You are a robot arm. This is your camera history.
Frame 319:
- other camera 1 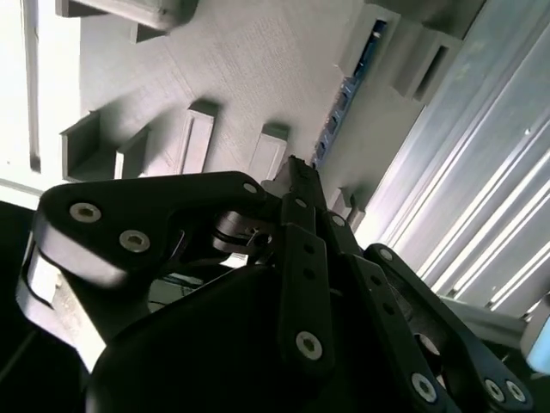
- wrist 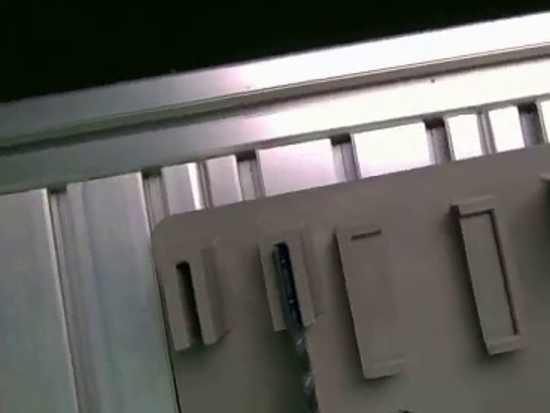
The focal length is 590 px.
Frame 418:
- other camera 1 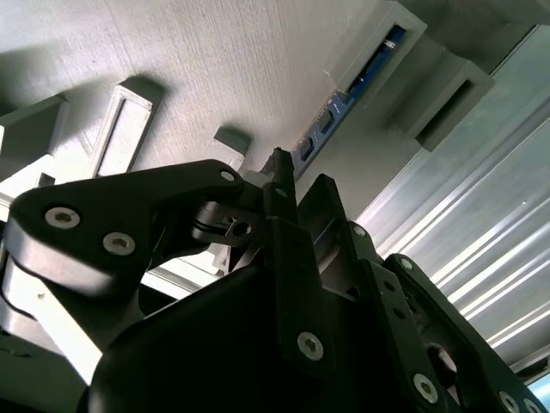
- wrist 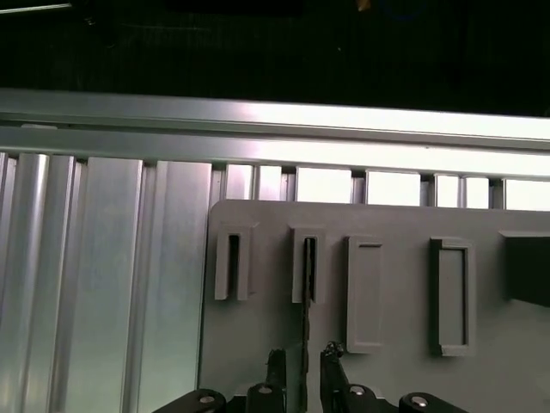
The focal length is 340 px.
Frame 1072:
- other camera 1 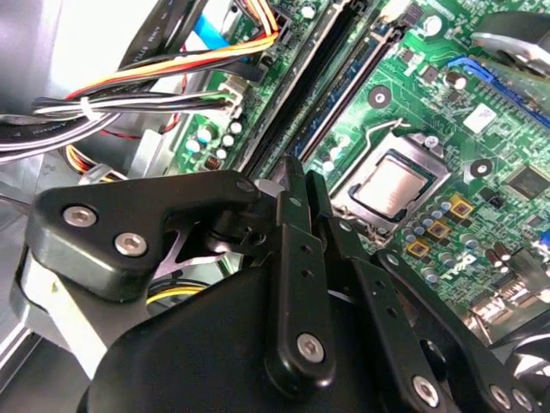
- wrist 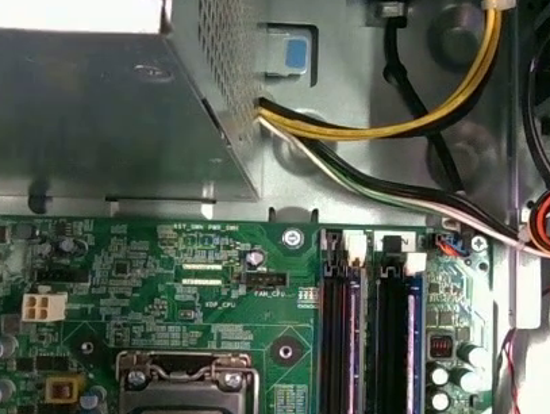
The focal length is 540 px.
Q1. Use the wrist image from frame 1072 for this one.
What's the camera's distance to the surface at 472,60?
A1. 8.8 inches

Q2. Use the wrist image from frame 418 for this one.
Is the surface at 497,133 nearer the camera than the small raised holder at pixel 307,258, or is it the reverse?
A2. the small raised holder at pixel 307,258

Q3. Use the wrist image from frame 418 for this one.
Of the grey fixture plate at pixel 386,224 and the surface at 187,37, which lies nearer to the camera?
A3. the grey fixture plate at pixel 386,224

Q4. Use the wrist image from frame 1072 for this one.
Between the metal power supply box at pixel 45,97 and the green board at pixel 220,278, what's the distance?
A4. 4.7 inches

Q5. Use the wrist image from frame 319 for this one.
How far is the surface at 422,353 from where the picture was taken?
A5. 9.0 inches

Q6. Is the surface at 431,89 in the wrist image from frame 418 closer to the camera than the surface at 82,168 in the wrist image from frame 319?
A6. no

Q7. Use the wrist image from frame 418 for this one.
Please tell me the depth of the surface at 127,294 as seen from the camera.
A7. 7.3 inches

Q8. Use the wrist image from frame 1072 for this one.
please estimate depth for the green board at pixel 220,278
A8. 8.1 inches

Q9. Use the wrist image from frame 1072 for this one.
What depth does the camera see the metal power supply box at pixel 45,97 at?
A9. 3.9 inches

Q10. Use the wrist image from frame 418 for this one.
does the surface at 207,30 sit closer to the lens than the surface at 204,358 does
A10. no

